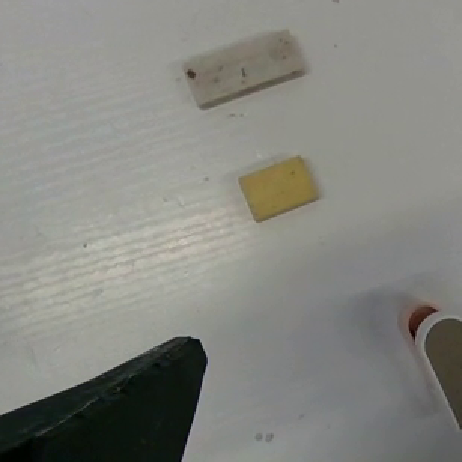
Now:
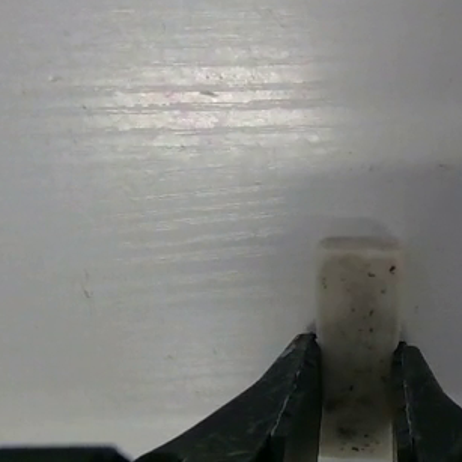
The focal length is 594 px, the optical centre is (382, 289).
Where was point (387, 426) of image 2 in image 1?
on the gripper
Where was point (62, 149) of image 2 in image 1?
out of view
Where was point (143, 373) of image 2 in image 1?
[40, 105]
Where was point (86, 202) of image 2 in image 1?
out of view
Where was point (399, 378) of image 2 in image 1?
on the gripper
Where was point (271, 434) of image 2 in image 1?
on the gripper
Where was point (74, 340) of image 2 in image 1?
out of view
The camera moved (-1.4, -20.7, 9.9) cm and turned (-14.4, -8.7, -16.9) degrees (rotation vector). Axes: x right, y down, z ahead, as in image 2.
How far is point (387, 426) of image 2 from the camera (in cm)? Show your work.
In image 1: it moves with the camera, so can't triangulate
Depth ≈ 9.1 cm
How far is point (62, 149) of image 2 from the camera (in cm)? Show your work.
In image 1: out of view, so can't triangulate
Depth ≈ 13.4 cm
